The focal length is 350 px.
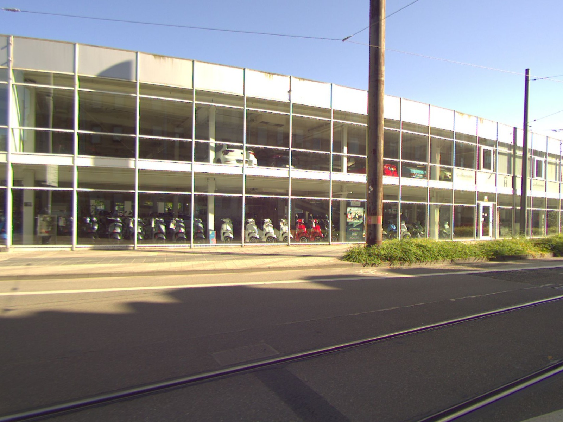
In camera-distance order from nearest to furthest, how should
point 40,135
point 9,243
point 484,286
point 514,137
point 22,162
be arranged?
point 484,286 < point 9,243 < point 22,162 < point 40,135 < point 514,137

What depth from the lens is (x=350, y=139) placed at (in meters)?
21.5

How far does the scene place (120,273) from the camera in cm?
830

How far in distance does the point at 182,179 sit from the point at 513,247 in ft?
44.9

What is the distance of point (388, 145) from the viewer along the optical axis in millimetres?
23142

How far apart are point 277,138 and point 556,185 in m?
21.3

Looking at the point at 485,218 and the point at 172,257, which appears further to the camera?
the point at 485,218

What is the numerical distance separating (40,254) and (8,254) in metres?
0.92

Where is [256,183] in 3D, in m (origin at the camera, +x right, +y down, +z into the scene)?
(-1.15, -1.20, 15.68)

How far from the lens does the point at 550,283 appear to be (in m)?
7.67

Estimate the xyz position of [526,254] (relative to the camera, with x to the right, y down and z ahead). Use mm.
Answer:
(9850, 1677, 13925)

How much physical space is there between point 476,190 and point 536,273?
14837 millimetres

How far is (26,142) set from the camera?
507 inches

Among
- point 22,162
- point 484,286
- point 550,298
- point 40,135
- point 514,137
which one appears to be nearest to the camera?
point 550,298

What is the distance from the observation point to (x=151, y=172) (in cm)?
1420

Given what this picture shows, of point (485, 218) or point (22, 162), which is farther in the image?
point (485, 218)

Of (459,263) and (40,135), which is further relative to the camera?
(40,135)

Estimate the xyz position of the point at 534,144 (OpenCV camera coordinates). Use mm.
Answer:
(17600, -4461, 24181)

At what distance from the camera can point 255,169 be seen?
1440 cm

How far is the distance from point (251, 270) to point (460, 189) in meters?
17.0

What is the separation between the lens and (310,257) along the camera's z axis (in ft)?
34.8

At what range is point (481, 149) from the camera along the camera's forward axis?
24.4 metres

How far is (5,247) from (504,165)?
86.7 feet
